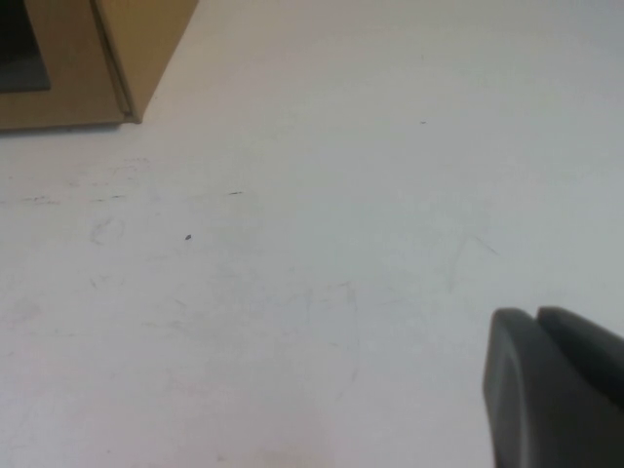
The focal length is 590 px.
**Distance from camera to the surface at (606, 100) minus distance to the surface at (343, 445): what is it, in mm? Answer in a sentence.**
The gap is 179 mm.

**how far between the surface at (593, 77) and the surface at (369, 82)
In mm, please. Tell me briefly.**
Straight line: 167 mm.

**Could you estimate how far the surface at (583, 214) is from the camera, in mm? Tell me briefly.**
329 mm.

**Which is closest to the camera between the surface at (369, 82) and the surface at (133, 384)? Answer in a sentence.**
The surface at (133, 384) sits closer.

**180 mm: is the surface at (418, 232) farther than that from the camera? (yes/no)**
Yes.

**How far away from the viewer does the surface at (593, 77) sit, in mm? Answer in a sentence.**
It's roughly 444 mm from the lens.

